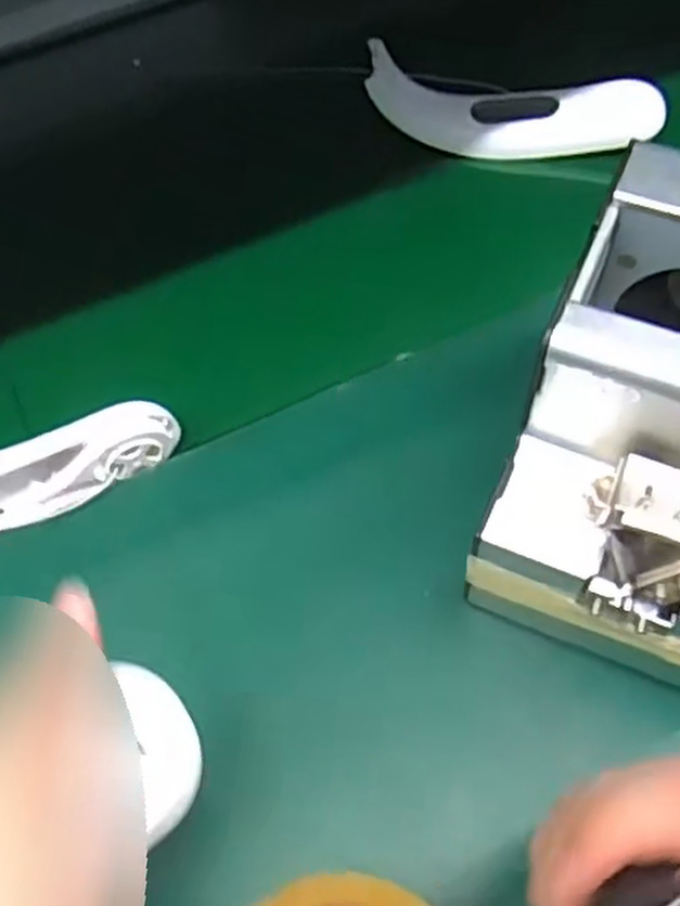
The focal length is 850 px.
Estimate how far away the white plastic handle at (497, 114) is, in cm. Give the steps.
Endpoints: (364, 86), (661, 131)
True size ≈ 20.2 cm
Size in pixels = √((661 − 364)² + (131 − 86)²) = 300 px
Depth = focal length × true size ÷ size in pixels = 850 × 20.2 ÷ 300 = 57.2 cm
